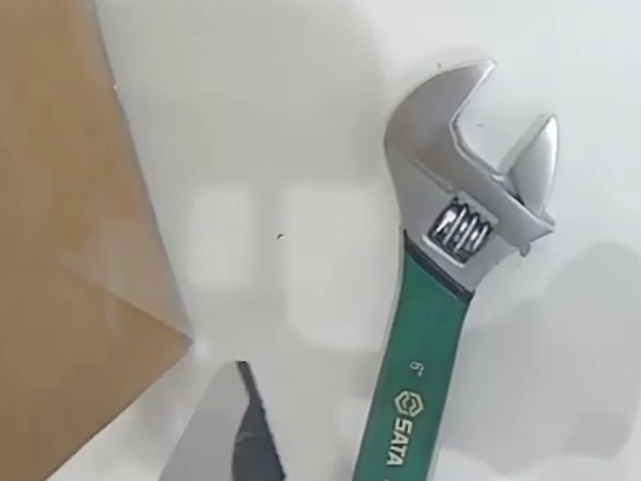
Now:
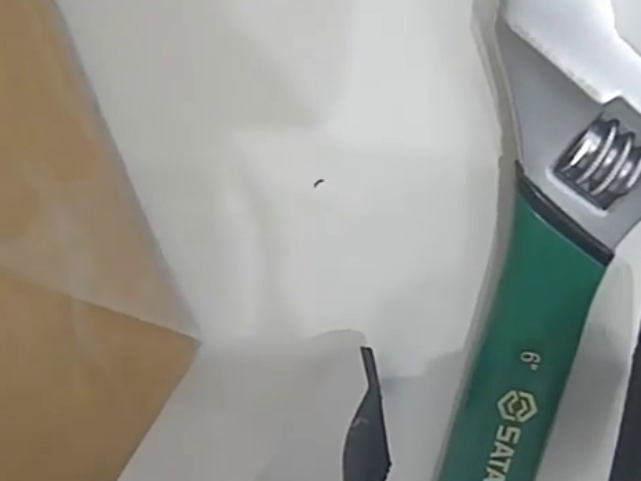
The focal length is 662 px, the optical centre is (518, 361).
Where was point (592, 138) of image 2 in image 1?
[450, 214]
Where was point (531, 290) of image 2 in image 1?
[414, 316]
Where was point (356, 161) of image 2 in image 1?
[304, 224]
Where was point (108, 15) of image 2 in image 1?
[155, 125]
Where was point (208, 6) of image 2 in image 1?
[217, 123]
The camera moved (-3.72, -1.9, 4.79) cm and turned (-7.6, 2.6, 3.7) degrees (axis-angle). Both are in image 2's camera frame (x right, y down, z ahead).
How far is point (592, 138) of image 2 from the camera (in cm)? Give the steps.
Match in image 1: (450, 214)
Lens distortion: small
Without the rotation = (450, 214) rotated by (7.6, -2.6, -3.7) degrees = (403, 123)
Disparity in x = 403 - 592 = -189 px
Pixels from centre = 403 - 518 = -115 px
Depth = (focal length * move right - pixels from centre * move ahead) / disparity = (662 * (-3.72) - (-115) * 4.79) / (-189) = (-2462.64 - (-550.85)) / (-189) = -1911.79 / (-189) = 10.1 cm
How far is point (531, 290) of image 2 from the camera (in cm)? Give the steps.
Match in image 1: (414, 316)
Lens distortion: small
Without the rotation = (414, 316) rotated by (7.6, -2.6, -3.7) degrees = (375, 234)
Disparity in x = 375 - 531 = -156 px
Pixels from centre = 375 - 518 = -143 px
Depth = (focal length * move right - pixels from centre * move ahead) / disparity = (662 * (-3.72) - (-143) * 4.79) / (-156) = (-2462.64 - (-684.97)) / (-156) = -1777.67 / (-156) = 11.4 cm
